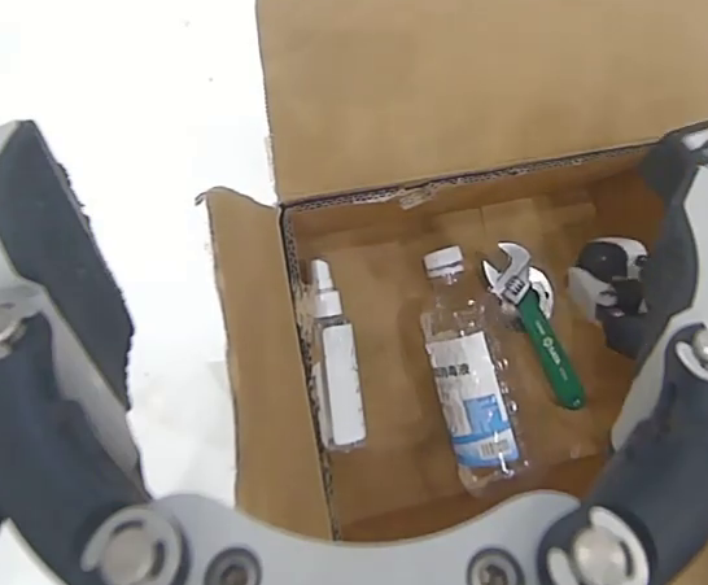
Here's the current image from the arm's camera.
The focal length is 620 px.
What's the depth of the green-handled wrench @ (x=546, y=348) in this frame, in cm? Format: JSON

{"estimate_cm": 52.3}

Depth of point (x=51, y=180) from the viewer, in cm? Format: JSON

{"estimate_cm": 10.5}

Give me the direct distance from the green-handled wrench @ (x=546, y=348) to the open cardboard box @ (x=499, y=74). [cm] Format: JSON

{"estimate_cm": 25.9}

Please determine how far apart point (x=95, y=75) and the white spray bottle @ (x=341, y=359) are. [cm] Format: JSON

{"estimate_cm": 30.6}

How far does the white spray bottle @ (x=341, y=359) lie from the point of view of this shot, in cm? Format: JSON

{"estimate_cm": 48.8}

